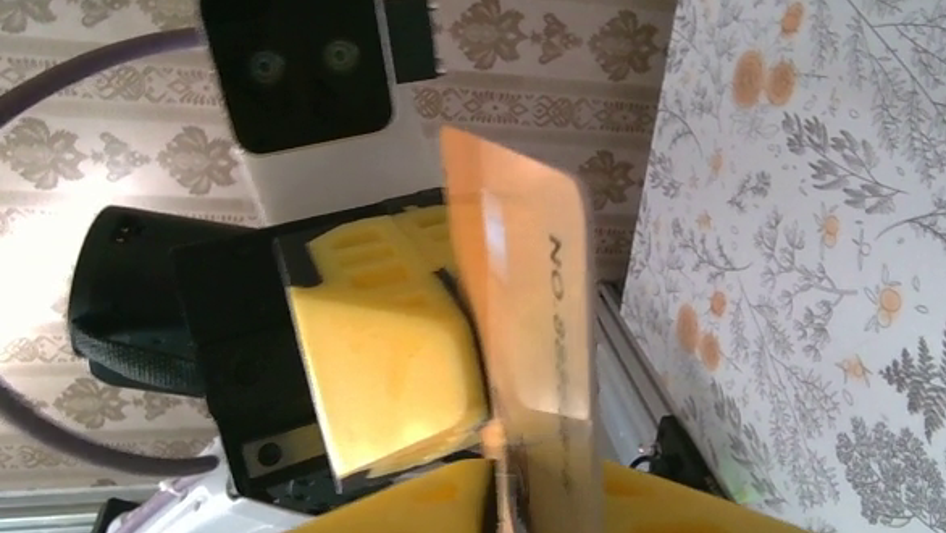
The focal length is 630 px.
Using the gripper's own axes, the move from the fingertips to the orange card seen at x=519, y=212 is 2 mm left, 48 mm up and 11 mm back.
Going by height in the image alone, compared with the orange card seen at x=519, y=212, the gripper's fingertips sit lower.
